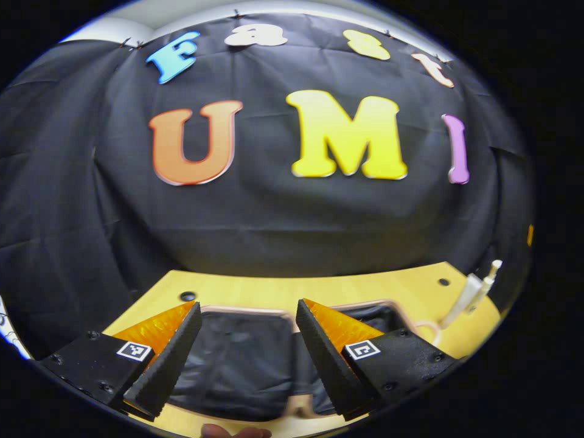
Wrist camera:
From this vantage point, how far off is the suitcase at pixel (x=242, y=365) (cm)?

20.7cm

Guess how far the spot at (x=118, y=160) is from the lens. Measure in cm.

39.8cm

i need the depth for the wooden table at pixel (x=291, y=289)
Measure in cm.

51.2cm

